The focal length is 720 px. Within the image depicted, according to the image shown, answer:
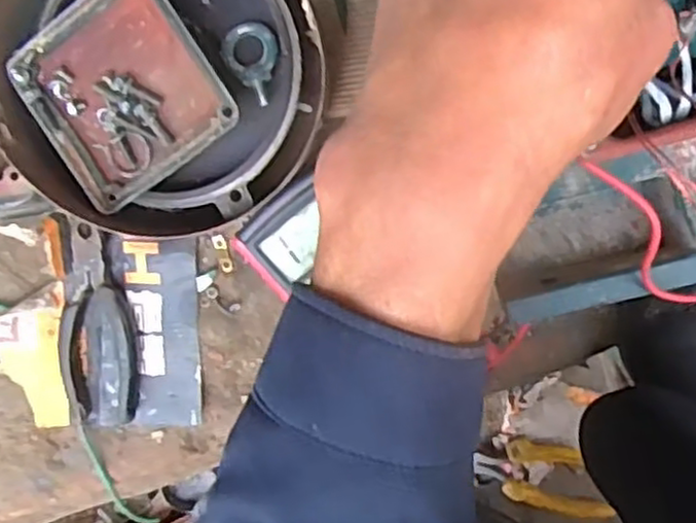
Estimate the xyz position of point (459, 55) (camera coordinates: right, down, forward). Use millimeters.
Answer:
(27, -51, 173)

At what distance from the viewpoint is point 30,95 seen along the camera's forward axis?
439 millimetres

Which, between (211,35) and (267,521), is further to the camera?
(211,35)

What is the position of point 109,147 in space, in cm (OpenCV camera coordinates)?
(-14.6, -7.0, 44.8)

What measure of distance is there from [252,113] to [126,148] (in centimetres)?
8.0

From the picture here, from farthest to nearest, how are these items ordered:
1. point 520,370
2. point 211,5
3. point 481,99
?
point 520,370 → point 211,5 → point 481,99

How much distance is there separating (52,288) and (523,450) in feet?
1.423

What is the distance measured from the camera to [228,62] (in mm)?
437

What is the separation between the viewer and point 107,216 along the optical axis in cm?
44.4

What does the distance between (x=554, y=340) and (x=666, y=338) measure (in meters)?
0.078

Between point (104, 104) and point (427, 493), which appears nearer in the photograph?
point (427, 493)

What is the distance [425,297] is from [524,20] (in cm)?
7.1

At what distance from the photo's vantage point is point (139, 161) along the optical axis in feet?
1.456

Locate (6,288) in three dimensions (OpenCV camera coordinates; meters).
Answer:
(-0.251, 0.019, 0.547)

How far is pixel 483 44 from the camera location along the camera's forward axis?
17.0 cm

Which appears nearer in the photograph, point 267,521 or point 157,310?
point 267,521

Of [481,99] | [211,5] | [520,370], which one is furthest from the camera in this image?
[520,370]

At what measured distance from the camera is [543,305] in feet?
0.989

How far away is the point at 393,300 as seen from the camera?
0.579 ft

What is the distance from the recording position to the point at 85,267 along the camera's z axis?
1.693ft

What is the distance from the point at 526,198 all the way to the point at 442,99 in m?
0.032

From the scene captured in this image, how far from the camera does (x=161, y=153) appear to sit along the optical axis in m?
0.437

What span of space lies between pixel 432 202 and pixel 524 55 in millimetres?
42
